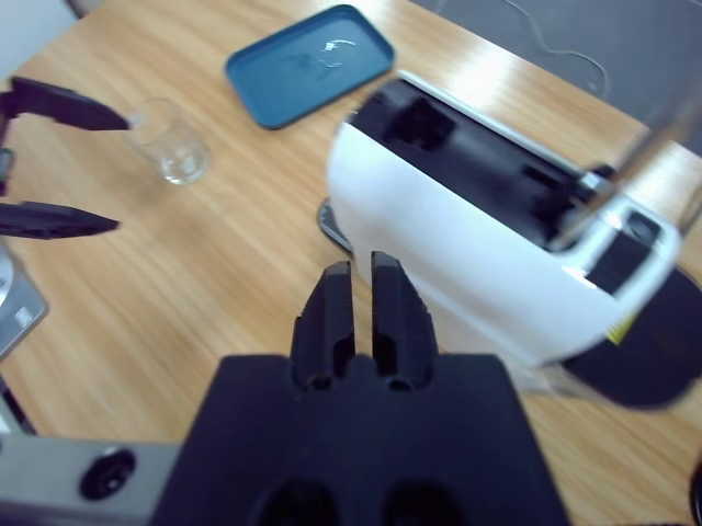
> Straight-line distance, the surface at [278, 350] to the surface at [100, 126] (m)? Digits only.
0.264
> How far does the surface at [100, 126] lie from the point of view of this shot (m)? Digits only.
0.260
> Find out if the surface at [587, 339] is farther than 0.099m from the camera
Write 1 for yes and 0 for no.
1
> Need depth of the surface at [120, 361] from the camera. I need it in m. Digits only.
0.385
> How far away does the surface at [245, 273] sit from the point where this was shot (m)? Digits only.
0.410
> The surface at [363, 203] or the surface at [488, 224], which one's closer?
surface at [488, 224]
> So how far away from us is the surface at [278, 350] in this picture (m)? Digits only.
0.377
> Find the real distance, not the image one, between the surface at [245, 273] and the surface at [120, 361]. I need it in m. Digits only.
0.177
